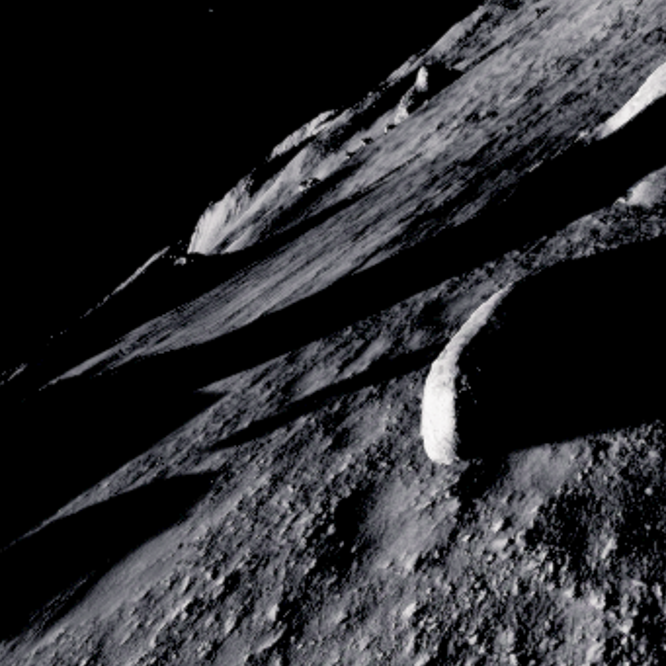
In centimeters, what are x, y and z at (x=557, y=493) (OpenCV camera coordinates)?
(123, 87, 333)

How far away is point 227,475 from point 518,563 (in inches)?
161

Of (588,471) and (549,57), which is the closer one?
(588,471)

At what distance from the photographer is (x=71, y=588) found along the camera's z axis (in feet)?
20.2

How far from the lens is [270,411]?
7.84 m

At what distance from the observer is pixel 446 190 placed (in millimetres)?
19263

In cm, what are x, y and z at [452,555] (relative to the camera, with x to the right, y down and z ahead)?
(65, 122, 336)

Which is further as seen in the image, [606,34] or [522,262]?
[606,34]

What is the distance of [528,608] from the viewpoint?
2.73 meters

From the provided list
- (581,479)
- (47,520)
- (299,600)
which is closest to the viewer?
(581,479)

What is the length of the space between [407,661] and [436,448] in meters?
1.63

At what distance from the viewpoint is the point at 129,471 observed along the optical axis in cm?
901

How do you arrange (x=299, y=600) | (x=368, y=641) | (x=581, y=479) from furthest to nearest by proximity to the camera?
(x=299, y=600) > (x=581, y=479) > (x=368, y=641)

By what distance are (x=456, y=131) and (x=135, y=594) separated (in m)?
42.9

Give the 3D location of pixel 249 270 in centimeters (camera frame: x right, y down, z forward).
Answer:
(-474, -356, 3610)

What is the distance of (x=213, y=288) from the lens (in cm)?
3890

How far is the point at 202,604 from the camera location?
442 centimetres

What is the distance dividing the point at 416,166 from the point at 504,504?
37.0 metres

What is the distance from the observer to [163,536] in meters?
6.04

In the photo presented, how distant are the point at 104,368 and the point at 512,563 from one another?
88.1 ft

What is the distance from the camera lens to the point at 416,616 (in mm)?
3089

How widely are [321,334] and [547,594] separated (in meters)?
7.67

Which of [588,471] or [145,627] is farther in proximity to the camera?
[145,627]
